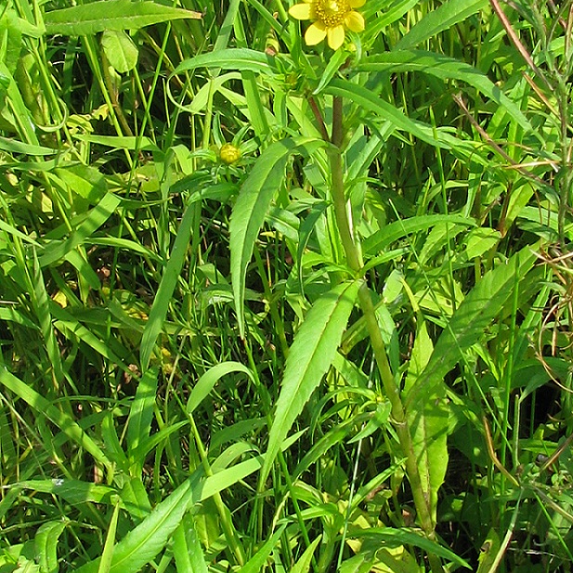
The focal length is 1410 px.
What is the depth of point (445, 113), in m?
0.930
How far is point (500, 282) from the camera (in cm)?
76.4
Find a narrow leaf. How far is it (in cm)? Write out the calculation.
Pixel: (308, 362)
Edges: (260, 483), (345, 282)
Size in pixels = √((345 - 260)² + (483 - 282)²) = 218 px
True size ≈ 10.1 cm
Depth = focal length · true size / size in pixels = 1410 · 10.1 / 218 = 65.3 cm
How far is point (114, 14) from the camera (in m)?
0.799
